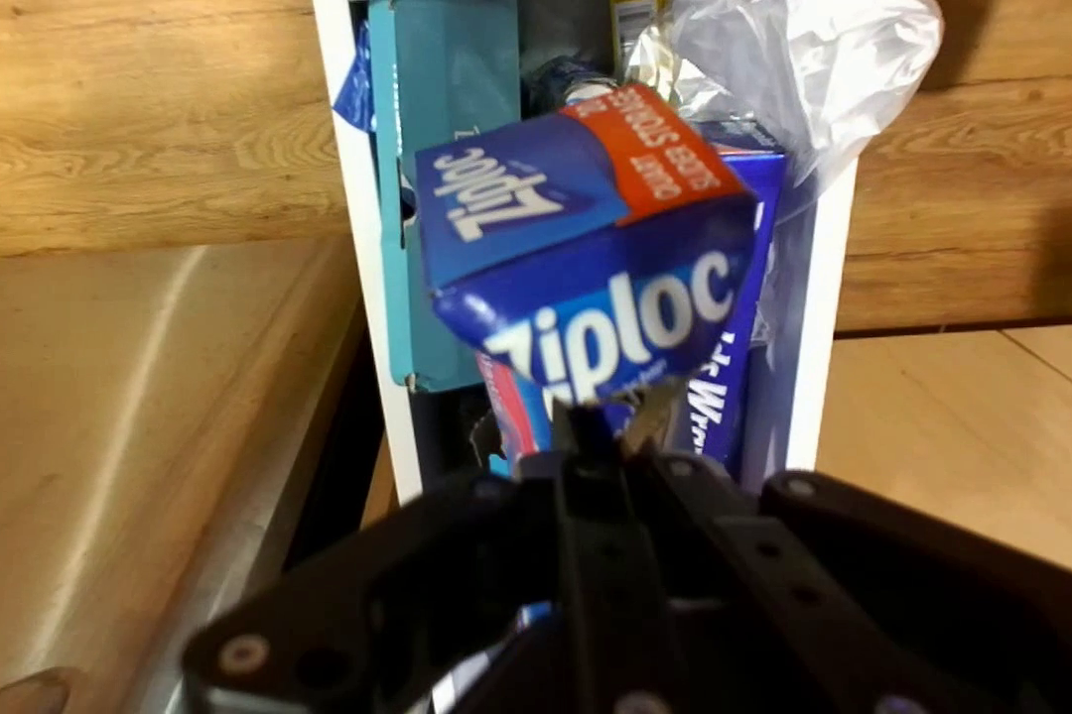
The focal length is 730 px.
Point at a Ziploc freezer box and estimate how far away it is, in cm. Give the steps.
Location: (586, 209)
Edge pixels: (432, 301), (755, 199)
Span in pixels = sqrt((755 - 432)^2 + (301 - 199)^2) = 339 px
Actual span: about 5.8 cm
Distance = focal length * actual span / span in pixels = 730 * 5.8 / 339 = 12.5 cm
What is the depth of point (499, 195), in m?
0.13
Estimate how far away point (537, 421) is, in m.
0.15
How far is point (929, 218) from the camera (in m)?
1.02
